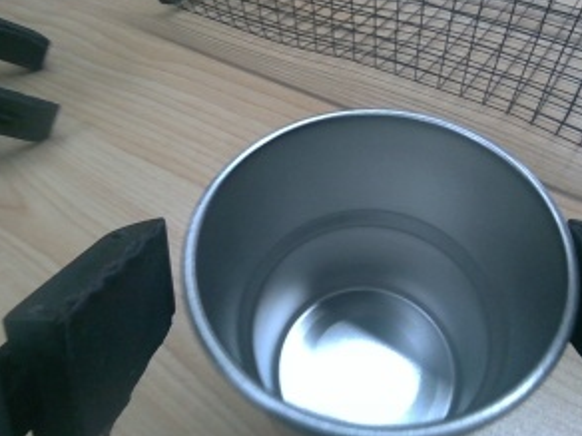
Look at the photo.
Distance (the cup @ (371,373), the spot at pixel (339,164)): 6 cm
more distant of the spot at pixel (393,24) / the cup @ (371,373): The spot at pixel (393,24)
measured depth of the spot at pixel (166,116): 25 cm
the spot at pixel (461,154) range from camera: 9 cm
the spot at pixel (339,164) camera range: 11 cm
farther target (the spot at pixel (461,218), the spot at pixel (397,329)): The spot at pixel (397,329)
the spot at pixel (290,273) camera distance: 12 cm
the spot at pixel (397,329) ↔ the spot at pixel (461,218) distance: 4 cm
